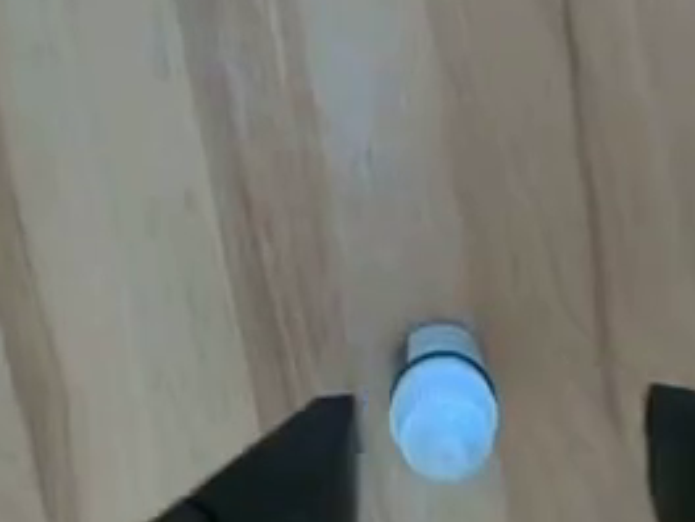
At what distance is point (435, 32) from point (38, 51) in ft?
0.234

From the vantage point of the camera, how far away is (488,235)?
0.510ft

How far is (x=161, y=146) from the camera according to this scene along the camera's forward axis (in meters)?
0.158

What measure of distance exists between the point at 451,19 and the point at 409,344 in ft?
0.191

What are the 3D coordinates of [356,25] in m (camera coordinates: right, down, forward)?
(0.002, -0.042, 0.152)

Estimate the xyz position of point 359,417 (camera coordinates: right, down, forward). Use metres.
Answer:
(0.003, 0.030, 0.162)

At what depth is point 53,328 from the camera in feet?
0.539

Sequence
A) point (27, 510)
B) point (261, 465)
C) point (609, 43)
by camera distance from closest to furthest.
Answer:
point (261, 465)
point (609, 43)
point (27, 510)

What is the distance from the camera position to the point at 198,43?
0.509 feet

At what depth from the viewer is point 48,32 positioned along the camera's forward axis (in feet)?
0.515

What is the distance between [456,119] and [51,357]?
3.45 inches

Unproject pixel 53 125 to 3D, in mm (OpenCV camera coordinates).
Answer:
(-53, -25, 159)

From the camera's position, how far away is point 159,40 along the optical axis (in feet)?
0.510

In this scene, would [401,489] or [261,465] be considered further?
[401,489]

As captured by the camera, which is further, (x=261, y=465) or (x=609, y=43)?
(x=609, y=43)

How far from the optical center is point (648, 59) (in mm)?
149

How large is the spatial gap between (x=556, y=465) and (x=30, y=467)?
10.1cm

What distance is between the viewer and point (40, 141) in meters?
0.160

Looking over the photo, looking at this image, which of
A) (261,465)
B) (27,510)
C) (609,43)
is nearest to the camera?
(261,465)

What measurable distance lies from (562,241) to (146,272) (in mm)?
77

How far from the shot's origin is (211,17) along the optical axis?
15.4 centimetres

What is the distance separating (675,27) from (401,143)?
53 mm
